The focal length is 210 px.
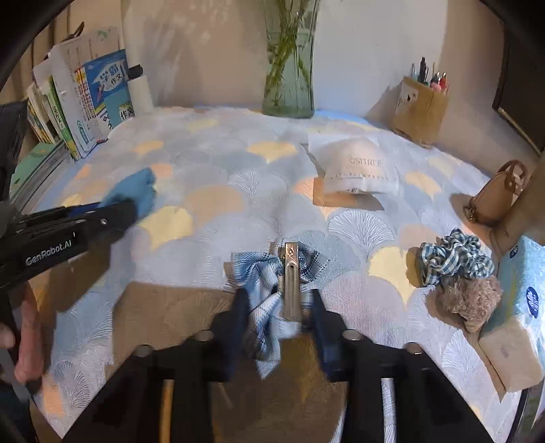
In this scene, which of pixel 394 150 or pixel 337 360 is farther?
pixel 394 150

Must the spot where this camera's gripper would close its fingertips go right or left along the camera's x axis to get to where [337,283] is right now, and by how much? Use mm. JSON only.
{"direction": "right", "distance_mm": 41}

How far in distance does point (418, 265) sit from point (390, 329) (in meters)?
0.062

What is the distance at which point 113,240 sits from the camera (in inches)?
5.97

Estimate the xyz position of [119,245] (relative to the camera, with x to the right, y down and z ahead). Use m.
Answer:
(-0.137, 0.004, 0.149)

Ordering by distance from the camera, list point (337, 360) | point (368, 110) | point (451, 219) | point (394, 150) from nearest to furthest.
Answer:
1. point (337, 360)
2. point (451, 219)
3. point (394, 150)
4. point (368, 110)

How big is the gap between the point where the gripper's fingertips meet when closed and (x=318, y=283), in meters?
0.030

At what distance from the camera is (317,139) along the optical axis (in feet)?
0.769

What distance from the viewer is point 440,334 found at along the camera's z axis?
106 mm

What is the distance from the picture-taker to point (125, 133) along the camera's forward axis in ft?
0.898

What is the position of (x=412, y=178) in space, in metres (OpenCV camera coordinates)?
(0.171, -0.078, 0.211)

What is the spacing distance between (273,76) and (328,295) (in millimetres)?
347

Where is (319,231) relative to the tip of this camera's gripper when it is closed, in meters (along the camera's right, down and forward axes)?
(0.034, -0.044, 0.030)

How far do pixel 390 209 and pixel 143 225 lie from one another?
0.750 ft

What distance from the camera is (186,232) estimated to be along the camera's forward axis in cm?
15.8

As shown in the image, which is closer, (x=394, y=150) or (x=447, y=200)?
(x=447, y=200)

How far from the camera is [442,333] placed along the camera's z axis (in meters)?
0.106

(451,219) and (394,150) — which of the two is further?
(394,150)

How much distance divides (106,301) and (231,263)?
106mm

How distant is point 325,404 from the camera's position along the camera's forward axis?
8.8cm

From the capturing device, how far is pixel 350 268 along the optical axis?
141mm

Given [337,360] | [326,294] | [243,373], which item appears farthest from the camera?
[326,294]

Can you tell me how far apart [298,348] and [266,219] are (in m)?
0.099

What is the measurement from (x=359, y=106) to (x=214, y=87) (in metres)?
0.306

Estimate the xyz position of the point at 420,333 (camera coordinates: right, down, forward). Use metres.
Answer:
(0.101, 0.064, 0.109)

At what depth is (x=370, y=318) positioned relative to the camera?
0.119 m

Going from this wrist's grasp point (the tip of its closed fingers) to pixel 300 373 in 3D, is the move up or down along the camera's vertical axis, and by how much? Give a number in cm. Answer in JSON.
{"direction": "down", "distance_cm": 3.7}
